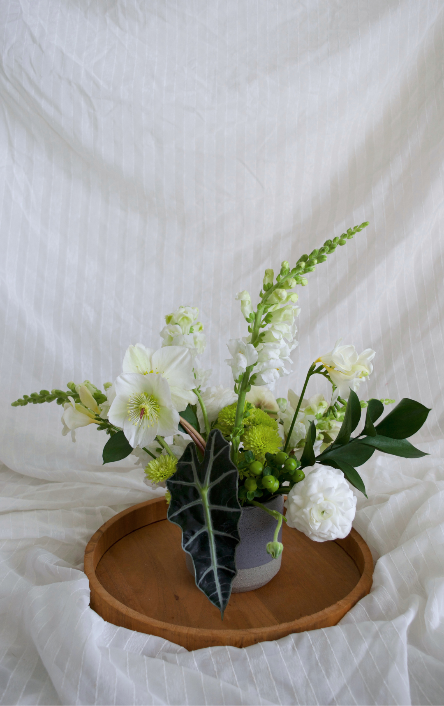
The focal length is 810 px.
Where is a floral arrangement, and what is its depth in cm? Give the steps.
Location: (244, 426)
Edges: (12, 403), (422, 423)
Size in the image = sqrt((422 - 12)^2 + (423 - 403)^2) = 410 px
True size: about 47.8 cm
Depth = focal length * true size / size in the image = 810 * 47.8 / 410 = 94.4 cm
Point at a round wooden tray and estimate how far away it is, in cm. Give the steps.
Location: (186, 614)
Edges: (87, 574), (367, 593)
Size in the image = sqrt((367 - 87)^2 + (593 - 574)^2) = 281 px
True size: about 35.9 cm
Depth = focal length * true size / size in the image = 810 * 35.9 / 281 = 103.5 cm
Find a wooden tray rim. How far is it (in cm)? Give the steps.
Location: (216, 632)
Edges: (88, 577), (366, 594)
Size in the image = sqrt((366 - 88)^2 + (594 - 577)^2) = 279 px
True size: about 32.8 cm
Depth = focal length * true size / size in the image = 810 * 32.8 / 279 = 95.2 cm
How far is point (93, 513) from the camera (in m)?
1.272
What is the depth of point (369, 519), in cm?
116.6
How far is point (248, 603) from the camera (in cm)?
99.7
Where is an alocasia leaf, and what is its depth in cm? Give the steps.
Location: (209, 515)
Edges: (210, 432), (223, 617)
Size in the image = sqrt((223 - 210)^2 + (617 - 432)^2) = 185 px
True size: about 20.8 cm
Depth = focal length * true size / size in the image = 810 * 20.8 / 185 = 91.1 cm
